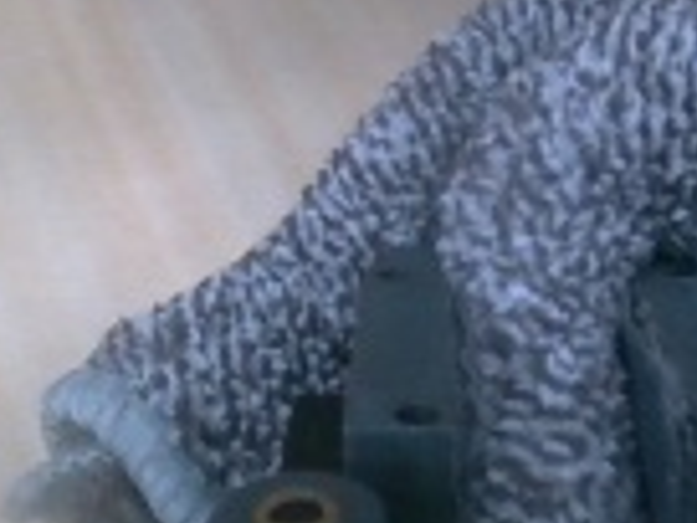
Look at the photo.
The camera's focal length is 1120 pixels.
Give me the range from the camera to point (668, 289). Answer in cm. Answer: About 8.8 cm.
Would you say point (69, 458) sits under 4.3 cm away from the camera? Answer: No.
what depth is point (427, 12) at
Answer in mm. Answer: About 152 mm.
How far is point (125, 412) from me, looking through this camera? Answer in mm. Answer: About 96 mm.
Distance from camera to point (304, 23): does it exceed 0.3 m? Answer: No.
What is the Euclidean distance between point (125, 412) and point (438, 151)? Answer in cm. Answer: About 3.6 cm.
